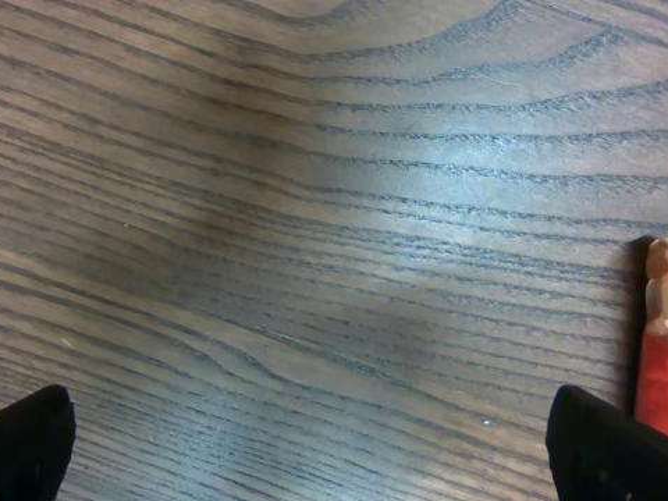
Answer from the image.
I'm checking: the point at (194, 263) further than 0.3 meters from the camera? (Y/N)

N

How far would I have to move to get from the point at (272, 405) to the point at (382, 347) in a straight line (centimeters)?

That's roughly 4.3 centimeters.

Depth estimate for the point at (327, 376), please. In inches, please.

Approximately 6.1 inches.

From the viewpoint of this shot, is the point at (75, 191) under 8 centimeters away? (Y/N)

N

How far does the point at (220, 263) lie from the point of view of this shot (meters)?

Roughly 0.148 meters.

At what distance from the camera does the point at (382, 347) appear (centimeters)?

15.3 centimeters or so.

